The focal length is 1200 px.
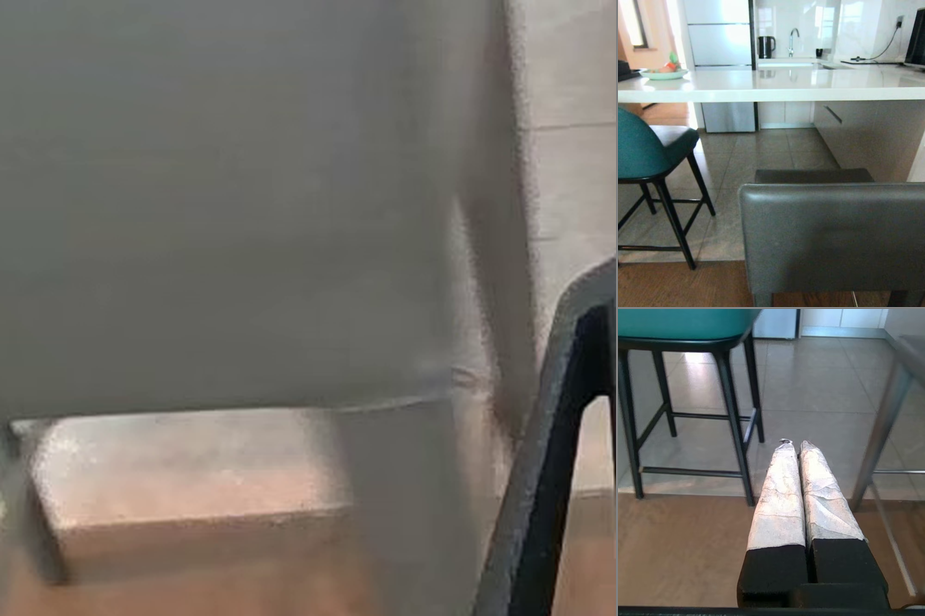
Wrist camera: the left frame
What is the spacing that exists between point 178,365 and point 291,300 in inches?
1.48

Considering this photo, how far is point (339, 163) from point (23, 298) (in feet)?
0.294

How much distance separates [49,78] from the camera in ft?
0.904

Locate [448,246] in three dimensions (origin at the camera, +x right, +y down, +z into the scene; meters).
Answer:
(0.036, -0.015, 0.303)

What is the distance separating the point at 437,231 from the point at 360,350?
0.126ft

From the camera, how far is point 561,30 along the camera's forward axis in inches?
65.26

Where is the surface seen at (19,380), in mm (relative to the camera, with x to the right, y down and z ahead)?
(-73, 19, 333)

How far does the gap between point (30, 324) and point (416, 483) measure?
0.372ft

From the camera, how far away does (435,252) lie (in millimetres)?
300

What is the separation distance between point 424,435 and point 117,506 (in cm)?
78.6

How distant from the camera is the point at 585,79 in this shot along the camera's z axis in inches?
60.42

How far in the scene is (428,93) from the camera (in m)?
0.279

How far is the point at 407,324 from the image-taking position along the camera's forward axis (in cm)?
30.8

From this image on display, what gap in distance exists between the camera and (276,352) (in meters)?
0.316

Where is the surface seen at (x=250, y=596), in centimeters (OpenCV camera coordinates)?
(-4.1, 23.1, 97.6)

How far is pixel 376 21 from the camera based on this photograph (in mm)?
262

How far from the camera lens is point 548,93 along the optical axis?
59.71 inches
